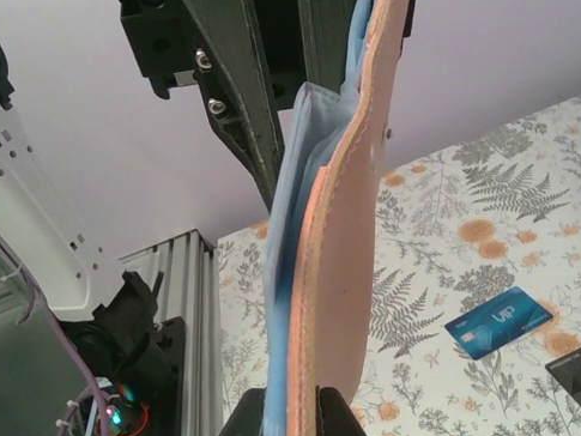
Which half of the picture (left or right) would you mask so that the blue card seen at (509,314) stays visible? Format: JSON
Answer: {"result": "left"}
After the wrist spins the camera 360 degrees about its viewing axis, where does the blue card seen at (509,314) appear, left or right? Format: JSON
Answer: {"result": "right"}
